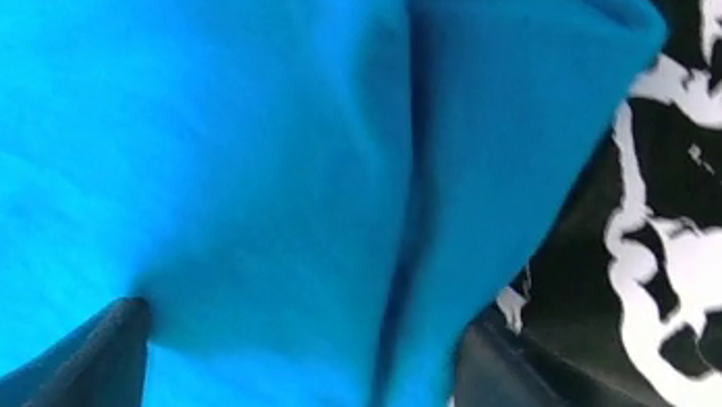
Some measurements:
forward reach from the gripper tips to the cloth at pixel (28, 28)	3.7 cm
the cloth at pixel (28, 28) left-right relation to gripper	Left
